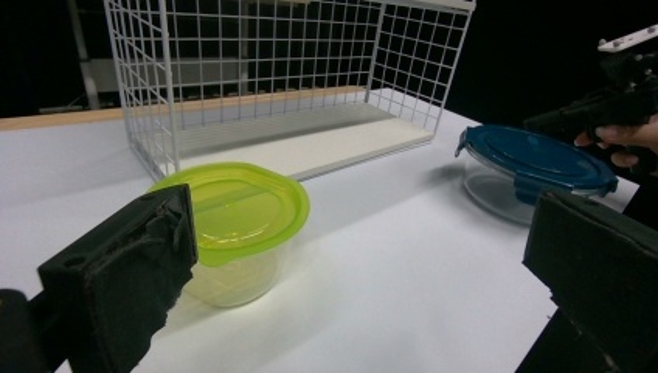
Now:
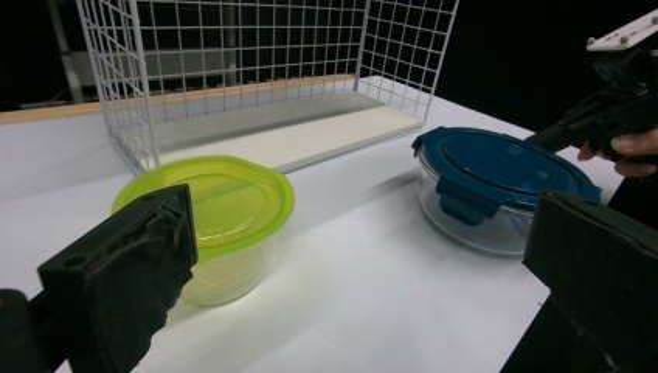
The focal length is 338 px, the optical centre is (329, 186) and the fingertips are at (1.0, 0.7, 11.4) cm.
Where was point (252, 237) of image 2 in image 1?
[267, 241]
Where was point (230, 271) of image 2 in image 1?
[245, 274]
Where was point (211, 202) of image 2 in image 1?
[230, 207]
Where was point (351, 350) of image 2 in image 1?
[361, 354]
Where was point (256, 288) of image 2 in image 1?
[270, 291]
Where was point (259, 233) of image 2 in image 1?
[275, 238]
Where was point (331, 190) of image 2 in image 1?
[343, 198]
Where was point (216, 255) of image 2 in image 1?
[231, 258]
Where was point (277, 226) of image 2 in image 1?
[292, 231]
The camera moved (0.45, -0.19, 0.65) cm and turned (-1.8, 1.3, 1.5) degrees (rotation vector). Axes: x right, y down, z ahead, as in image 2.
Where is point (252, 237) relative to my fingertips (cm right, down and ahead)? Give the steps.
In image 1: (267, 241)
Lens distortion: small
Corrected for the turn = (267, 241) rotated by (1.8, -1.3, -1.5) degrees = (261, 232)
Disparity in x = 261 - 252 = 9 px, too small to triangulate
Depth ≈ 18.6 cm
Right of the camera = (x - centre x) * depth / focal length = (252 - 329) * 18.6 / 338 = -4.2 cm
Down from the camera = (y - centre y) * depth / focal length = (237 - 186) * 18.6 / 338 = 2.8 cm
From the fingertips = (right, down, depth) - fingertips = (-4.2, 2.8, 18.6) - (1.0, 0.7, 11.4) = (-5.2, 2.1, 7.2) cm
Would closing now pinch that exact spot? no
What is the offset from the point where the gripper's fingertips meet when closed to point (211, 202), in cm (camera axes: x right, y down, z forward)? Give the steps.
In image 1: (230, 207)
Lens distortion: small
Corrected for the turn = (230, 207) rotated by (1.8, -1.3, -1.5) degrees = (222, 199)
Disparity in x = 222 - 211 = 11 px
Pixels from centre = 222 - 329 = -107 px
Depth = (focal length * move right - pixels from centre * move ahead) / disparity = (338 * 0.45 - (-107) * 0.65) / 11 = (152.1 - (-69.55)) / 11 = 221.65 / 11 = 20.2 cm
Right of the camera = (x - centre x) * depth / focal length = (211 - 329) * 20.2 / 338 = -7.1 cm
Down from the camera = (y - centre y) * depth / focal length = (202 - 186) * 20.2 / 338 = 1.0 cm
From the fingertips = (right, down, depth) - fingertips = (-7.1, 1.0, 20.2) - (1.0, 0.7, 11.4) = (-8.1, 0.3, 8.8) cm
Would closing now pinch that exact spot? no
